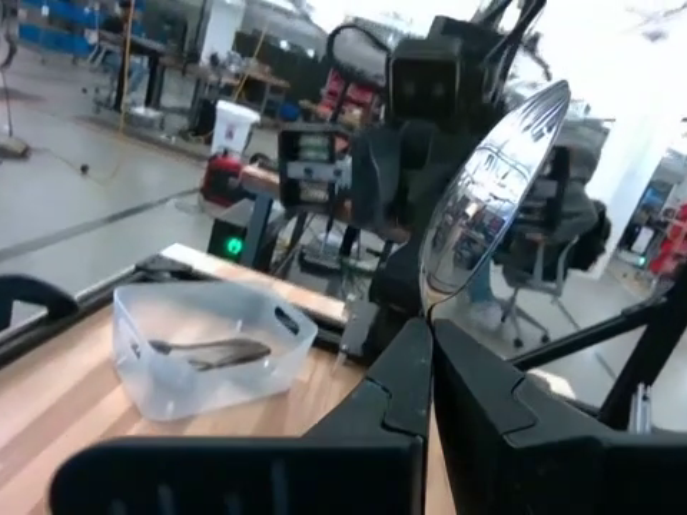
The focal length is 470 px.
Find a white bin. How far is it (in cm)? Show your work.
Location: (235, 116)
Opposite edges: (214, 126), (251, 132)
Size in the image = √((251 - 214)² + (132 - 126)²) = 37 px
True size ≈ 38.5 cm
Distance = focal length · true size / size in the image = 470 · 38.5 / 37 = 489.1 cm
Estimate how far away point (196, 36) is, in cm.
493.1
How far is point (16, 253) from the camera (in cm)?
221.1
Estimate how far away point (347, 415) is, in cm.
6.2
